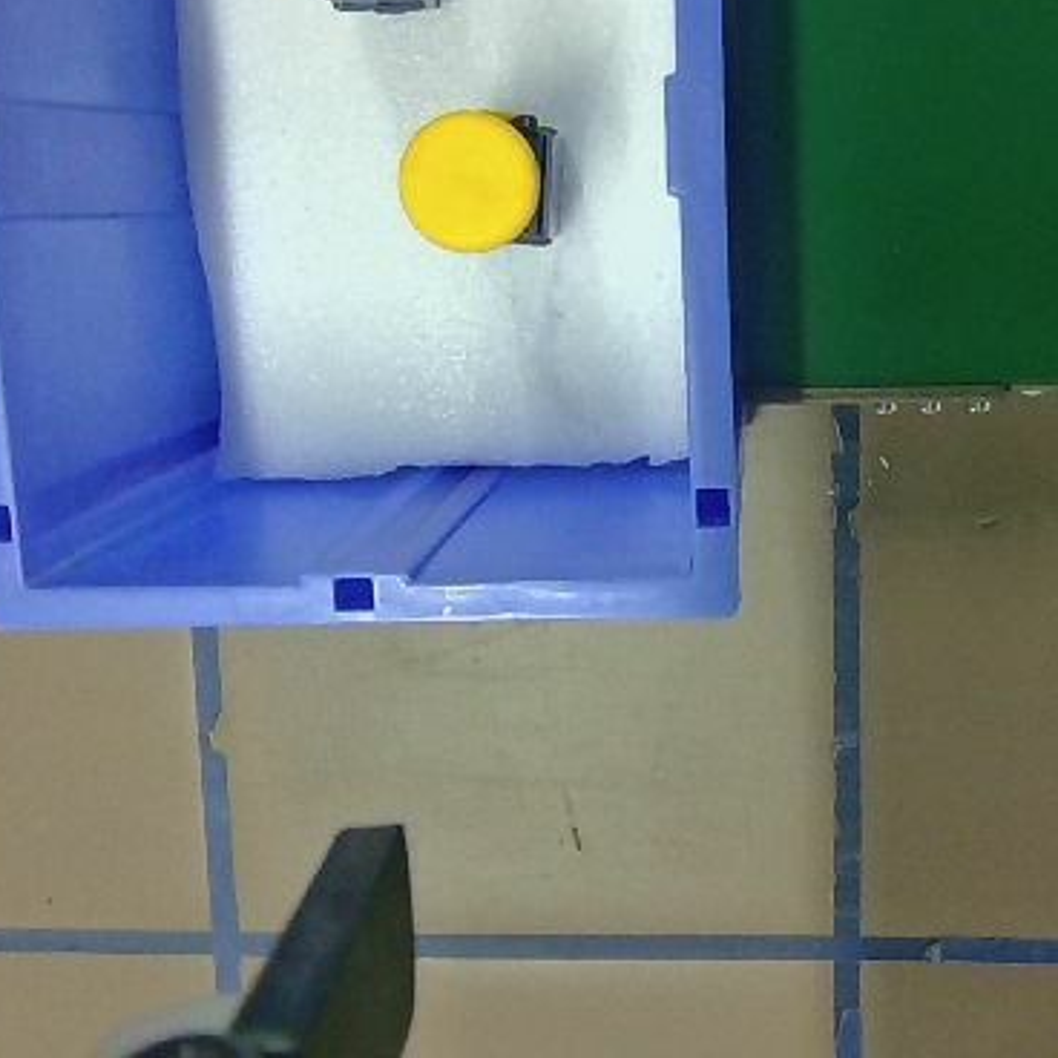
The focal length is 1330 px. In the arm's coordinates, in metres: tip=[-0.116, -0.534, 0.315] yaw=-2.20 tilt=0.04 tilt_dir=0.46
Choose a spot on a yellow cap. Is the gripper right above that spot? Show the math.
Yellow cap: pixel (470, 165)
Spot straight below the gripper: (777, 448)
Error right in the picture ≈ -0.084 m
Error up in the picture ≈ 0.096 m
Picture right, in the arm's axes = (cos(yaw), sin(yaw)) = (cos(-2.20), sin(-2.20)) = (-0.589, -0.808)
Picture up, in the arm's axes = (-sin(yaw), cos(yaw)) = (0.808, -0.589)
Move = error right · picture right + error up · picture up = -0.084 · (-0.589, -0.808) + 0.096 · (0.808, -0.589) = (0.127, 0.011) m
Goal = tip + move = (-0.116, -0.534) + (0.127, 0.011) = (0.011, -0.523) m
Distance to move = √(0.127² + 0.011²) = 0.127 m
Lined up (within 0.02 m)? 0.127 ≥ 0.02, so no
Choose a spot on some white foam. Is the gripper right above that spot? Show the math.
White foam: pixel (380, 352)
Spot straight below the gripper: (777, 448)
Error right in the picture ≈ -0.133 m
Error up in the picture ≈ 0.040 m
Picture right, in the arm's axes = (cos(yaw), sin(yaw)) = (cos(-2.20), sin(-2.20)) = (-0.589, -0.808)
Picture up, in the arm's axes = (-sin(yaw), cos(yaw)) = (0.808, -0.589)
Move = error right · picture right + error up · picture up = -0.133 · (-0.589, -0.808) + 0.040 · (0.808, -0.589) = (0.111, 0.084) m
Goal = tip + move = (-0.116, -0.534) + (0.111, 0.084) = (-0.005, -0.450) m
Distance to move = √(0.111² + 0.084²) = 0.139 m
Lined up (within 0.02 m)? 0.139 ≥ 0.02, so no
